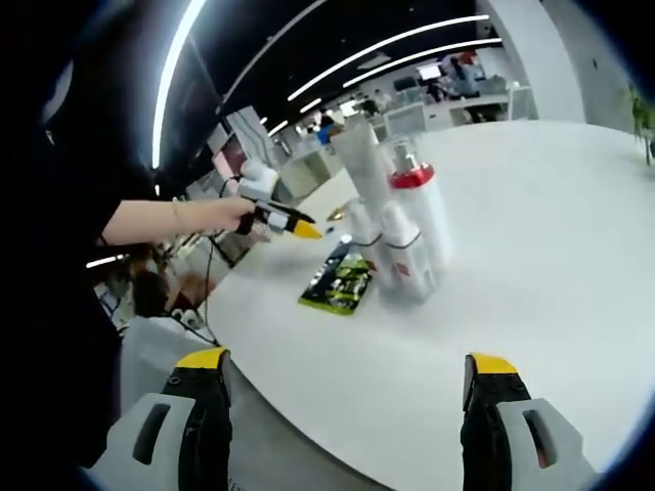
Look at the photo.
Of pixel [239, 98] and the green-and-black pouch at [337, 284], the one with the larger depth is pixel [239, 98].
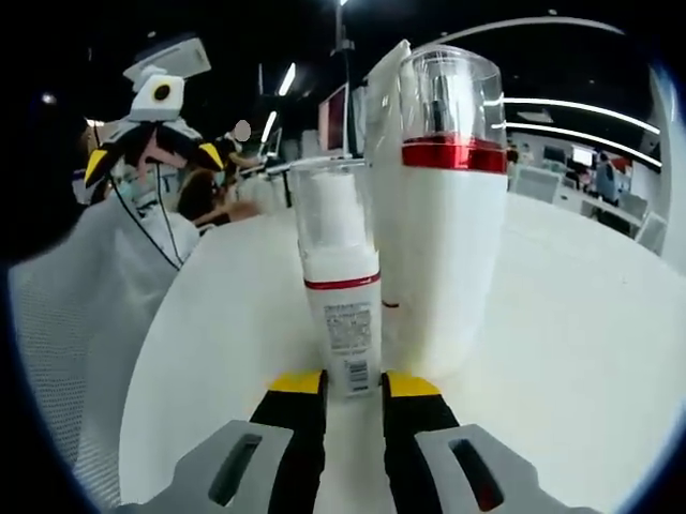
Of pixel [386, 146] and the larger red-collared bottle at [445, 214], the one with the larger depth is pixel [386, 146].
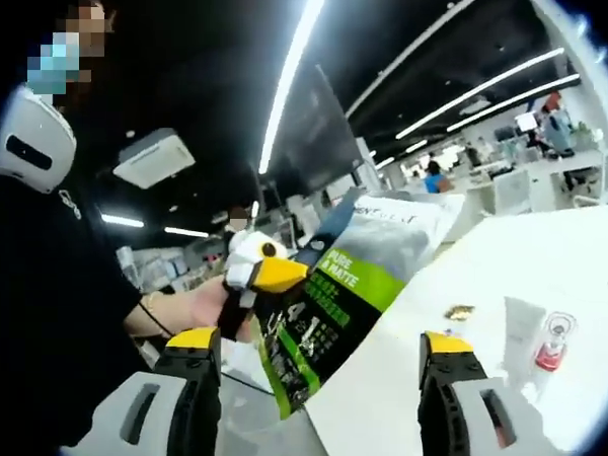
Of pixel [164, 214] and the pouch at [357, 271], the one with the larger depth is pixel [164, 214].
